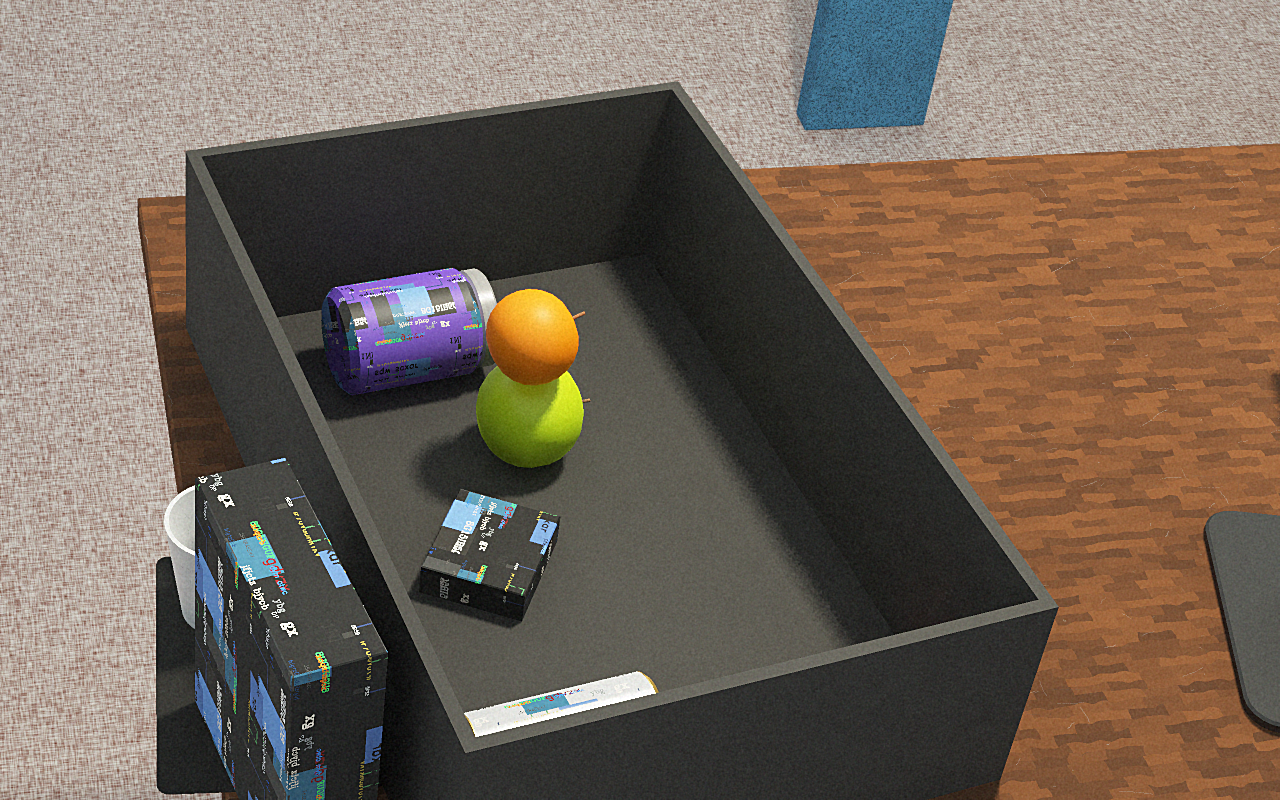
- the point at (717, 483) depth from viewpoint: 1.8 m.
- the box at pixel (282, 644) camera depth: 1.4 m.
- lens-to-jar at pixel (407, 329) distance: 1.8 m.
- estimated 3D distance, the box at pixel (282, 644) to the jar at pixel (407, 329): 0.5 m.
